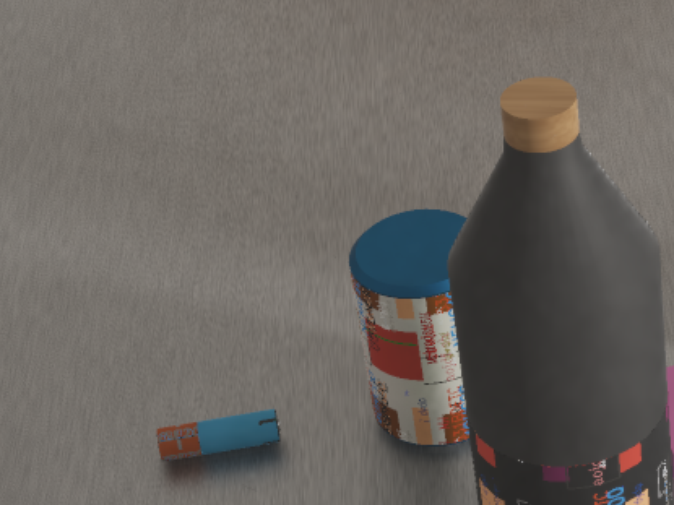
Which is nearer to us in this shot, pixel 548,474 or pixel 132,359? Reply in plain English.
Pretty sure it's pixel 548,474.
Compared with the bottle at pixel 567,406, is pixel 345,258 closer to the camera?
No.
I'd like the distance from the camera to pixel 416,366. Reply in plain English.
1.107 metres or so.
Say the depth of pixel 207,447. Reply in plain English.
1.156 metres, roughly.
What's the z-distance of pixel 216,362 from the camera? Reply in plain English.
Estimated at 1.228 metres.
